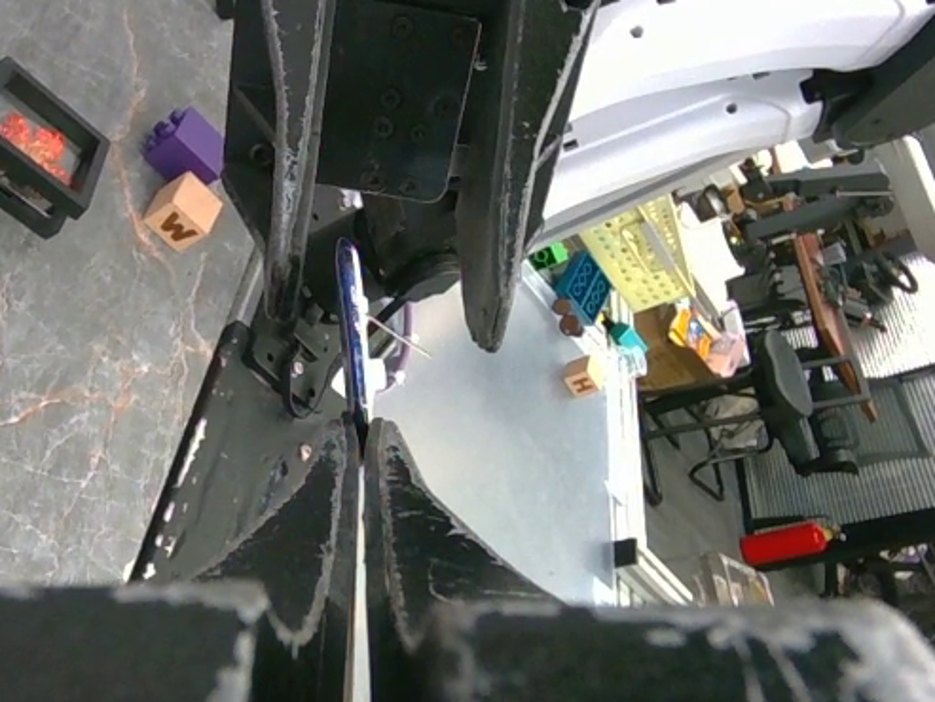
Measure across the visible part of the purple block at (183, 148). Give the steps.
Actual size: about 3.8 cm
Opposite edges: (183, 110), (183, 173)
Size in the image = 173 - 110 = 63 px
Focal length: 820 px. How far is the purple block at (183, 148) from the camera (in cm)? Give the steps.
Depth = focal length * actual size / size in the image = 820 * 3.8 / 63 = 49.5 cm
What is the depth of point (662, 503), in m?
3.455
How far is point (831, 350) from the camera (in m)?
3.195
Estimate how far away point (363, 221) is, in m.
0.533
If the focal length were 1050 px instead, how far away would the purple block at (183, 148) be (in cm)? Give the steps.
Depth = focal length * actual size / size in the image = 1050 * 3.8 / 63 = 63.3 cm
